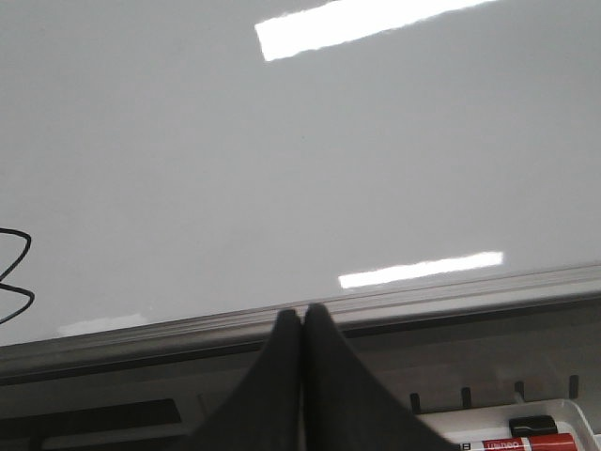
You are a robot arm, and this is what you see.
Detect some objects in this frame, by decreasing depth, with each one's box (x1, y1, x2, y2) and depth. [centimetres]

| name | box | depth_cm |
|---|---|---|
| white tray | [420, 399, 601, 451] | 36.7 |
| black eraser | [509, 415, 558, 437] | 35.5 |

